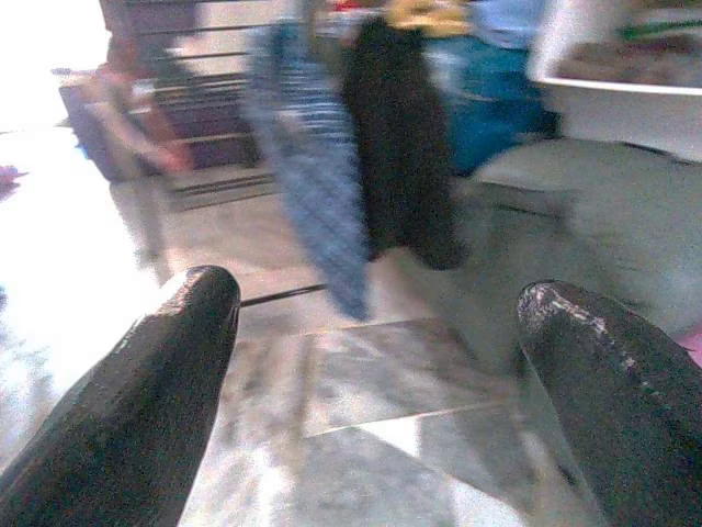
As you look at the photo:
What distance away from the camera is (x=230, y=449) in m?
0.899

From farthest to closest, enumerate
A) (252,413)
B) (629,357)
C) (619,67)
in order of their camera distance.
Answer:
(252,413) > (619,67) > (629,357)

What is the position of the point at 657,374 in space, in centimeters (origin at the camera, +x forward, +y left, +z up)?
(6.4, -4.3, -1.6)

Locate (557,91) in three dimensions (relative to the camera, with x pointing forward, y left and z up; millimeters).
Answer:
(852, -386, 334)

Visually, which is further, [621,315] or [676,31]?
[676,31]

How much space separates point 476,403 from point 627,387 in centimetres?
99.6

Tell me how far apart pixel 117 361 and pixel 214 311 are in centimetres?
2.1

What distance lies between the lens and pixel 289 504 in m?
0.814

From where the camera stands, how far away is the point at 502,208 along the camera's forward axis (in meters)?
0.828

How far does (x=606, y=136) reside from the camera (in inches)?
32.92

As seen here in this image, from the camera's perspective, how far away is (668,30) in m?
0.815

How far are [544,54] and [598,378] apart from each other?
2.985 feet

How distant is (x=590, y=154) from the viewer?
31.66 inches

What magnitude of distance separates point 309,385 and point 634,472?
100.6 centimetres

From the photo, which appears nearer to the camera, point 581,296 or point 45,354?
point 581,296

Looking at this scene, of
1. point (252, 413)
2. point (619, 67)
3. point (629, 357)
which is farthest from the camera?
point (252, 413)

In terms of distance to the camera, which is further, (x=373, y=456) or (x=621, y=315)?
(x=373, y=456)

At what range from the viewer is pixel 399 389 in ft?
3.352

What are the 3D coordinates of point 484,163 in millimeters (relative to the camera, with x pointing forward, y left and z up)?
(926, -265, 212)

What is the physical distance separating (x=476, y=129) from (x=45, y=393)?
3.650 feet

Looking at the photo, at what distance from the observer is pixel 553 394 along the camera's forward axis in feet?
0.287

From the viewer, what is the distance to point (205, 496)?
2.700 ft

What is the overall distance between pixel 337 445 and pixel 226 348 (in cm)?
89.1
